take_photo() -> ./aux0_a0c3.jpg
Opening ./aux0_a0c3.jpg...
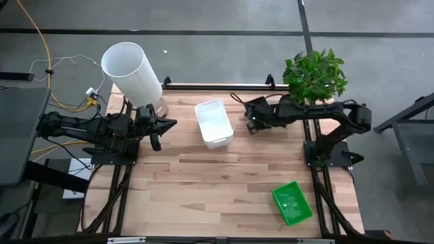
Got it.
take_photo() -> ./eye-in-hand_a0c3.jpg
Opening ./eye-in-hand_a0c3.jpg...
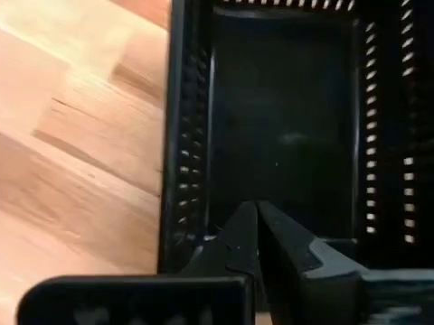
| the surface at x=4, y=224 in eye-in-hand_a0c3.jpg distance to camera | 16.9 cm |
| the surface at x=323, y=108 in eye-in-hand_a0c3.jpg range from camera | 17.6 cm |
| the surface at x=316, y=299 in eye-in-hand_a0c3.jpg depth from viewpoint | 5.1 cm |
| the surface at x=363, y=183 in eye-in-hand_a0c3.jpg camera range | 16.9 cm |
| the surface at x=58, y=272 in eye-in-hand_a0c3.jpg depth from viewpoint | 16.7 cm |
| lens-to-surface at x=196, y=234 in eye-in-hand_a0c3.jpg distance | 14.7 cm |
